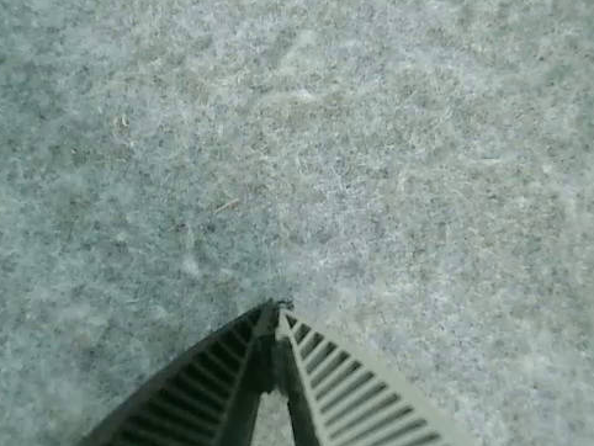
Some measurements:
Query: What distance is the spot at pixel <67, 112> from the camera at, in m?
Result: 0.143
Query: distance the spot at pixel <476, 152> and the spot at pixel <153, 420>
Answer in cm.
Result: 9.8
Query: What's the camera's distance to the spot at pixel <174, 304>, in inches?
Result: 5.4
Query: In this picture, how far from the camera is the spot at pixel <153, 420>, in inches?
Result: 3.5
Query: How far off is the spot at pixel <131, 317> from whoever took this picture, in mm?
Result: 136
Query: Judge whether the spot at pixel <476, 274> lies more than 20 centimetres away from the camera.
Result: no
